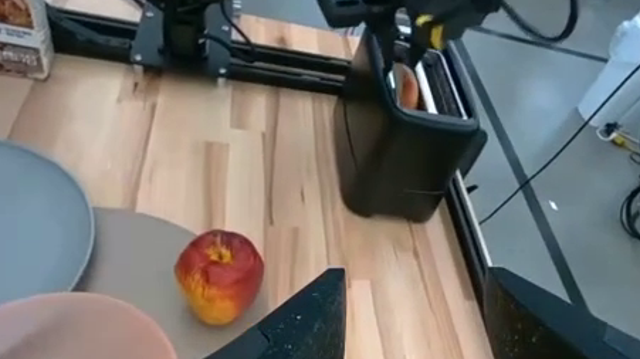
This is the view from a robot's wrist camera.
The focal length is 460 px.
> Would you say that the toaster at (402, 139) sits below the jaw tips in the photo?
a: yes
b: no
b
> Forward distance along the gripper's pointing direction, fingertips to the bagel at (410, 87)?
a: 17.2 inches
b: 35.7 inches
a
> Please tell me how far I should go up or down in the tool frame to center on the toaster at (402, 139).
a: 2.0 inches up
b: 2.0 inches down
b
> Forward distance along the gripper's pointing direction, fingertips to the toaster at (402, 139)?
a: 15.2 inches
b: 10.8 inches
a
